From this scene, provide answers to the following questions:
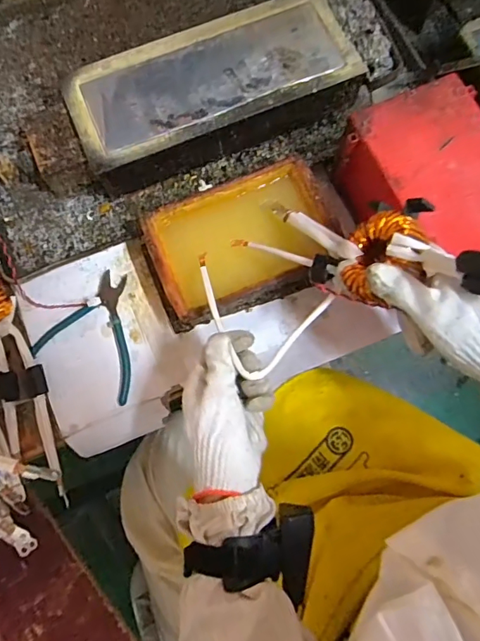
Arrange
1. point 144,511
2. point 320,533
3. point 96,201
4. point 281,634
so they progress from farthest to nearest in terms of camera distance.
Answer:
point 144,511 → point 96,201 → point 320,533 → point 281,634

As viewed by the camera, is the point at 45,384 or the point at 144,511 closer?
the point at 45,384

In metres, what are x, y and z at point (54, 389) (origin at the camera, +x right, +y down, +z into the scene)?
(-0.212, 0.076, 0.558)

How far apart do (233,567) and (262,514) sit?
0.044 metres

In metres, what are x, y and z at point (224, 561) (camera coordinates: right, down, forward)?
(-0.011, 0.180, 0.381)

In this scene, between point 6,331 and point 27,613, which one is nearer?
point 6,331

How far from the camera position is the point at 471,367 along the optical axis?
0.380 meters

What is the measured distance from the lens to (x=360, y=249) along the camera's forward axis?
426 millimetres

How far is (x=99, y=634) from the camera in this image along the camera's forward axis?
63.5 centimetres

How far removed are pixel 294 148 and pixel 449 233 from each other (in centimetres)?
24.1

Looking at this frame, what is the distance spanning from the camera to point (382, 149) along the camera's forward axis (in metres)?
0.482

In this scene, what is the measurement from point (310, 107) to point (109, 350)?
14.93 inches

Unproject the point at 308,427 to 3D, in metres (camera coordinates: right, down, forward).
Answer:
(0.080, 0.122, 0.571)

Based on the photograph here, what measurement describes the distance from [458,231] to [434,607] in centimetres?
33.1

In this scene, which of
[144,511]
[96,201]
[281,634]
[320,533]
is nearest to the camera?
[281,634]

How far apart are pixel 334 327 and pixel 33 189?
419 millimetres

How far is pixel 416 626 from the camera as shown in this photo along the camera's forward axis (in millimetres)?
263

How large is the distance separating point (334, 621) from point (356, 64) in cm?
57.9

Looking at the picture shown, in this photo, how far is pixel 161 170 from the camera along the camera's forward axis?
553 millimetres

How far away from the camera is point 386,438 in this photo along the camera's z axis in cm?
53.2

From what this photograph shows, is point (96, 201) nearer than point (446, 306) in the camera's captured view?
No

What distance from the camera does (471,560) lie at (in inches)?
11.49

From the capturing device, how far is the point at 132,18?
2.136 feet
